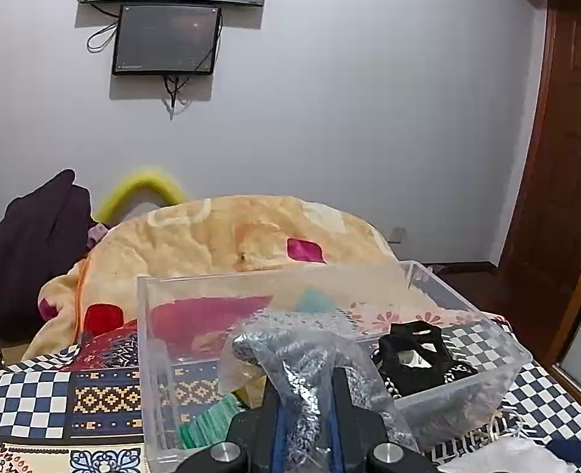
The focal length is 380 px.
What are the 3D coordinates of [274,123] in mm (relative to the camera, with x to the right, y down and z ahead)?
(-72, -490, 1574)

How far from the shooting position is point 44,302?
0.575m

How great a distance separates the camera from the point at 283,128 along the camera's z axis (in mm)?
1594

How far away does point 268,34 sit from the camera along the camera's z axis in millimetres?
1421

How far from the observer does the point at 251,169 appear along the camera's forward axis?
1614mm

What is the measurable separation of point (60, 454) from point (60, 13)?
1.604m

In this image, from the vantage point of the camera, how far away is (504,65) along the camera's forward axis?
5.996 ft

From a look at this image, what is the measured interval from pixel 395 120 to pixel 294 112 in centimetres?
52.0

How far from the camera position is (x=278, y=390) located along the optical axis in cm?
10.5

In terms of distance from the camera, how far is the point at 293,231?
2.823ft

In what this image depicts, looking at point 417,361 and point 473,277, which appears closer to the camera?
point 417,361

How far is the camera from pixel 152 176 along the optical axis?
1.467 meters

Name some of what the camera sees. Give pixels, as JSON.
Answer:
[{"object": "clear bin", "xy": [162, 319]}]

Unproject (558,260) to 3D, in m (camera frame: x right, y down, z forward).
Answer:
(1.555, 0.091, 1.784)

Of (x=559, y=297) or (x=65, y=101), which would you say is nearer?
(x=65, y=101)

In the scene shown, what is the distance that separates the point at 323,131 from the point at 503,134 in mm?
1211

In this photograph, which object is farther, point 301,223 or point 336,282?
point 301,223

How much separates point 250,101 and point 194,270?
1.001m
